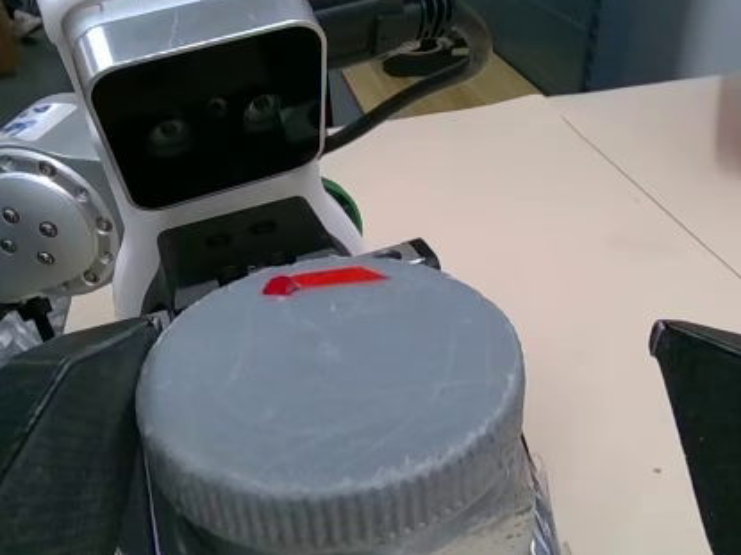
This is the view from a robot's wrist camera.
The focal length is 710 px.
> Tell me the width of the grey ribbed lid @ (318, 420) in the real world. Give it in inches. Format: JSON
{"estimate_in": 1.6}
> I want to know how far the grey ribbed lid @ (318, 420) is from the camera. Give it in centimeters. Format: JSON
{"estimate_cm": 7.1}
